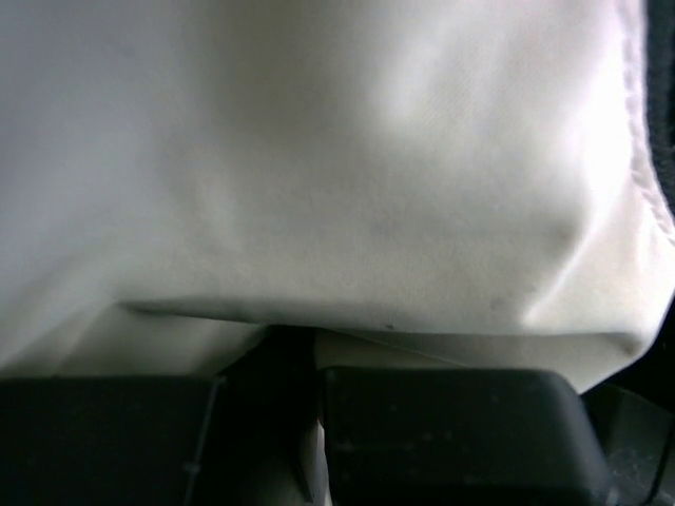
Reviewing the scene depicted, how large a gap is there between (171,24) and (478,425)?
0.225ft

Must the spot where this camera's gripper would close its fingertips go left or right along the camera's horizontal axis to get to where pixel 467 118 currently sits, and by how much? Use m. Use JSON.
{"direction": "right", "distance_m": 0.028}

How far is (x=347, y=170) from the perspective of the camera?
0.071m

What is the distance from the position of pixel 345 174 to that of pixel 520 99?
0.034 meters

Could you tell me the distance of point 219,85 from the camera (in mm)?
68

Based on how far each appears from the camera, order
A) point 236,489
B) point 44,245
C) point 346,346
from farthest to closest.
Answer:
1. point 346,346
2. point 44,245
3. point 236,489

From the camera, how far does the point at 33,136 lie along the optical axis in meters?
0.066

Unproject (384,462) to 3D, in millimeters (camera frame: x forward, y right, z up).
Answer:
(32, 4, -16)

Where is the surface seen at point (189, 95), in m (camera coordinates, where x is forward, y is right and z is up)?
(0.069, -0.025, 0.026)

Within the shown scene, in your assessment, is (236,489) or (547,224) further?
(547,224)

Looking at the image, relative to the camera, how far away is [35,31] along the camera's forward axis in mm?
64

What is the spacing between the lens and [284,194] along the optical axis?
0.240 ft

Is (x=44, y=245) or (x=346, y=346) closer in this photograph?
(x=44, y=245)

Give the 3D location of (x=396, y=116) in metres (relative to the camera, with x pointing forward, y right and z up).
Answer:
(0.068, 0.009, 0.022)

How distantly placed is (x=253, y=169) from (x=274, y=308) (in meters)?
0.026

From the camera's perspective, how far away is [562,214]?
0.079 m

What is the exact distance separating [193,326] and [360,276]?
3.4 cm

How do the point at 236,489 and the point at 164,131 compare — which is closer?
the point at 236,489

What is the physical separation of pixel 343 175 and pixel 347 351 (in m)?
0.040

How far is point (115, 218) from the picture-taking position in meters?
0.072

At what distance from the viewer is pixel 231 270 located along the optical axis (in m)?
0.076

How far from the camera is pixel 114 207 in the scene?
71 mm

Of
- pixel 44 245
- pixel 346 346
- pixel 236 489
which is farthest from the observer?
pixel 346 346

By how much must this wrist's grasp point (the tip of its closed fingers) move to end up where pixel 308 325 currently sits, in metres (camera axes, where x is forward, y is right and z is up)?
(-0.064, 0.000, 0.002)

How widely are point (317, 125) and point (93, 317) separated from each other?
53mm

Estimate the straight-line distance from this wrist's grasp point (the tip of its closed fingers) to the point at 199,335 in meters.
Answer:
0.070
